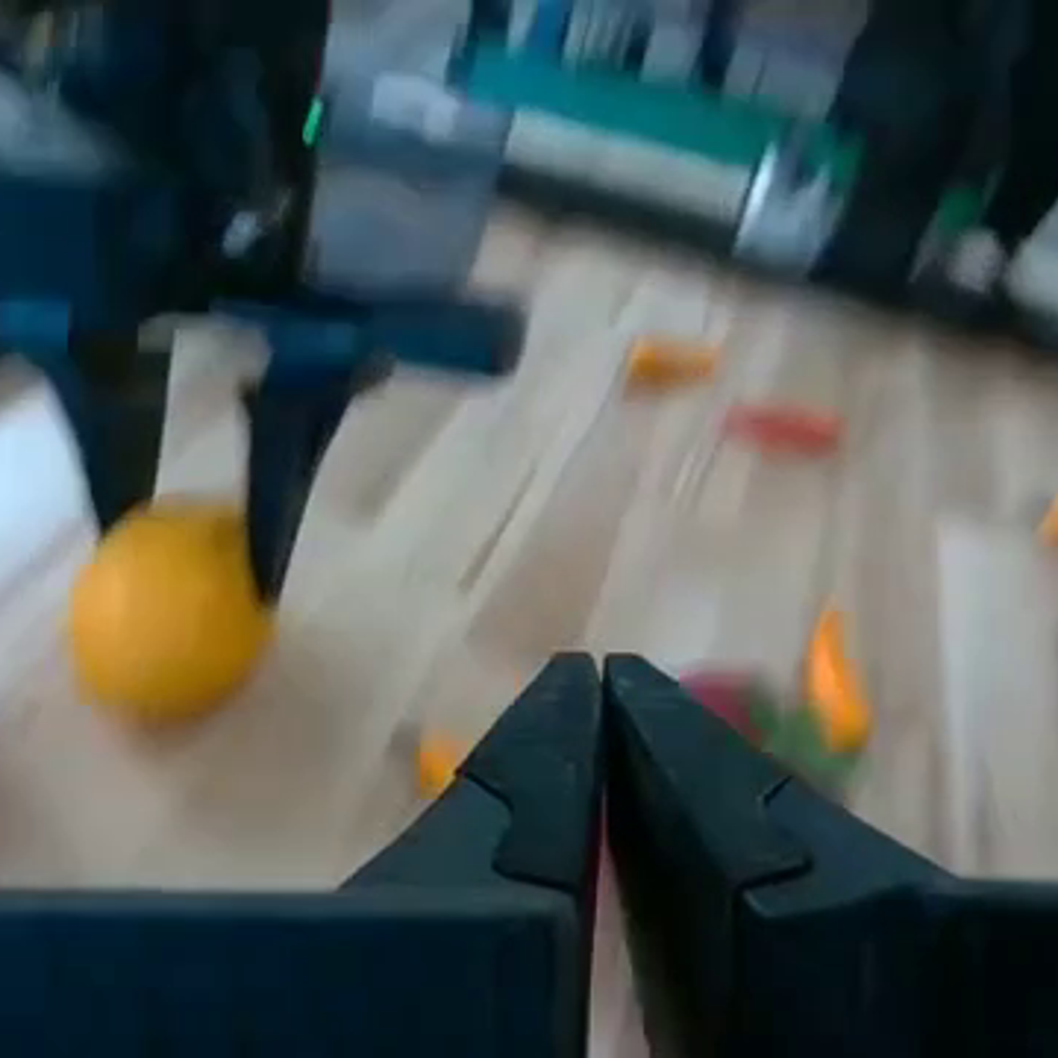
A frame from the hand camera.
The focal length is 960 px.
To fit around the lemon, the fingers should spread 5 cm.
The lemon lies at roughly 26 cm from the camera.
